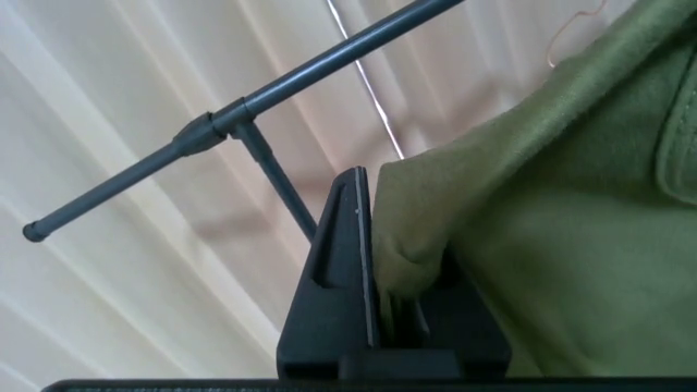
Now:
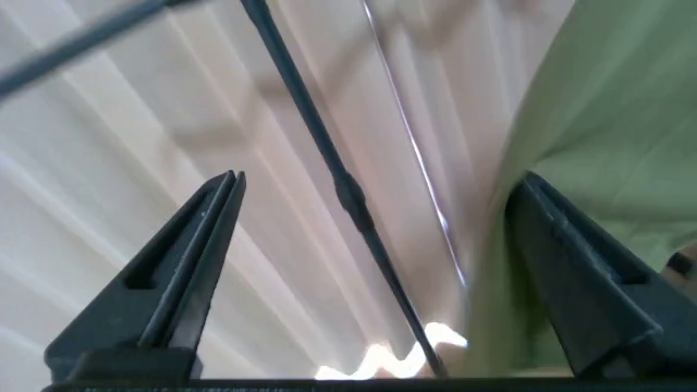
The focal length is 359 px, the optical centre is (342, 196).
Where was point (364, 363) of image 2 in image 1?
out of view
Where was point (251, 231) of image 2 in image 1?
[271, 310]
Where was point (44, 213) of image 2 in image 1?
[90, 292]
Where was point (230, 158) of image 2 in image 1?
[251, 244]
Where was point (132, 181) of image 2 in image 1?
[164, 263]
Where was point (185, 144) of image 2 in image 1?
[210, 233]
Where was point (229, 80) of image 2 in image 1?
[250, 175]
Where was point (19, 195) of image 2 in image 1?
[70, 276]
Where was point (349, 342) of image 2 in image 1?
out of view
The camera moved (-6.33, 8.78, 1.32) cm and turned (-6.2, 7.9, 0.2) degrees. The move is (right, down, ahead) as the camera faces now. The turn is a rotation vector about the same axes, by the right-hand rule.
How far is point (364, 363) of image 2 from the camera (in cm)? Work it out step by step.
In image 1: out of view, so can't triangulate
Depth by eye ~ 114.4 cm
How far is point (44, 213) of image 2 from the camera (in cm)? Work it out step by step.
In image 1: (90, 292)
Lens distortion: small
Without the rotation = (90, 292) rotated by (6.2, -7.9, -0.2) degrees = (16, 261)
Parallax in y = 261 - 213 = 48 px
Pixels from centre = 261 - 196 = 65 px
Depth = (focal length * move down - pixels from centre * move ahead) / parallax = (359 * 8.78 - 65 * 1.32) / 48 = (3152.02 - 85.8) / 48 = 3066.22 / 48 = 63.9 cm
